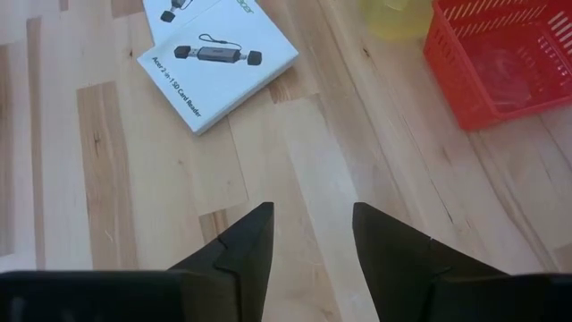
**Question:** How far would I have to move to get from the surface at <256, 117> to the surface at <315, 95> in a straight line?
[A] 0.039 meters
[B] 0.059 meters
**Answer:** B

**Question:** Estimate the distance from the camera to the surface at <255, 48>.
[A] 0.520 meters
[B] 0.255 meters
**Answer:** B

**Question:** The surface at <315, 95> is less than 0.15 meters from camera, true?
[A] Yes
[B] No
**Answer:** B

**Question:** How far is the surface at <256, 117> from me, looking through this camera?
[A] 0.265 meters
[B] 0.553 meters
[C] 1.155 meters
**Answer:** A

**Question:** Estimate the real-world distance between the surface at <396, 23> and the surface at <136, 256>.
[A] 0.299 meters
[B] 0.495 meters
[C] 0.180 meters
[D] 0.109 meters
**Answer:** A

**Question:** From where this photo was taken, how far away is the surface at <230, 179>?
[A] 0.249 meters
[B] 0.495 meters
[C] 0.985 meters
**Answer:** A

**Question:** Quick one: depth of the surface at <274, 73>?
[A] 0.256 meters
[B] 0.499 meters
**Answer:** A

